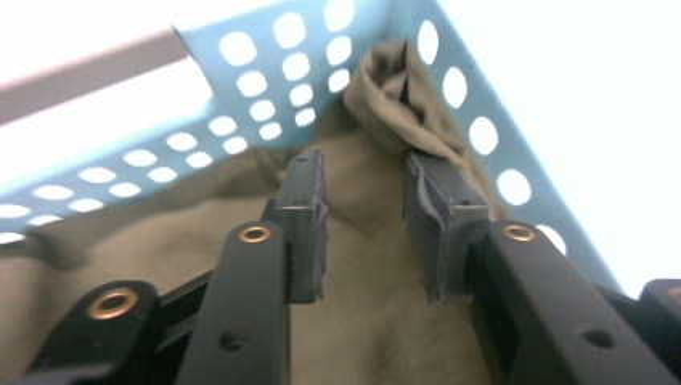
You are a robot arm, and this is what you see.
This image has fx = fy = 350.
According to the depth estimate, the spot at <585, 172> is 6.6 inches from the camera.
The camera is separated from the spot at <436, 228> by 3.3 inches.
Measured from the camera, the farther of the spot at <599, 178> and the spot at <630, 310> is the spot at <599, 178>.
